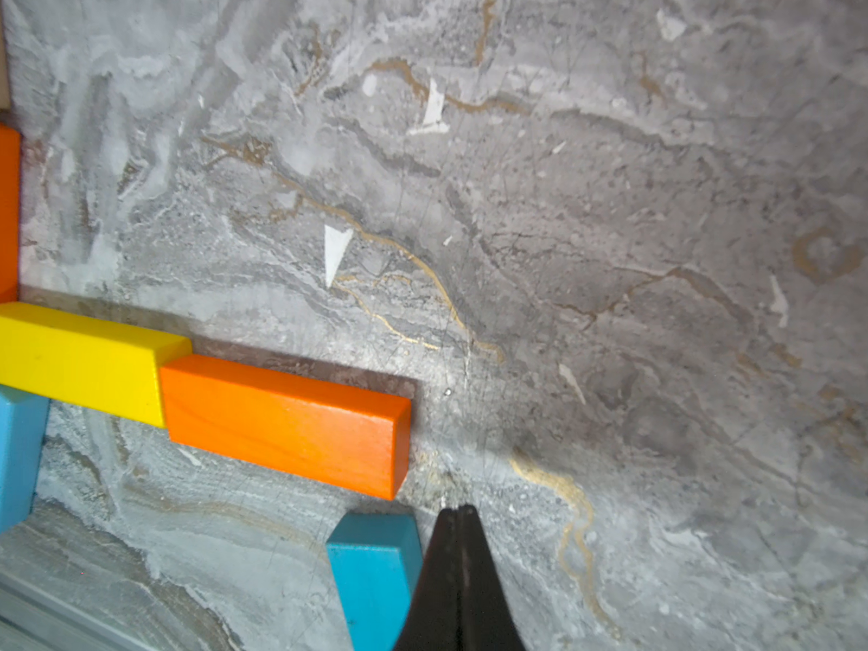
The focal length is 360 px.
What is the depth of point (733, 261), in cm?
9.3
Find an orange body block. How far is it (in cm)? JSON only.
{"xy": [319, 430], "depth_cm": 11.8}
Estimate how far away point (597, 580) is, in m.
0.123
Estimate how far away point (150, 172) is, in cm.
12.7
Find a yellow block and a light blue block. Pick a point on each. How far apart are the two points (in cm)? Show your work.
Yellow block: at (70, 358), depth ≈ 13.6 cm
Light blue block: at (374, 543), depth ≈ 12.5 cm
Offset across the image ≈ 13.0 cm
Depth offset = 13.6 − 12.5 = 1.1 cm
Total distance = √(offset across the image² + depth offset²) = √(13.0² + 1.1²) = 13.0 cm
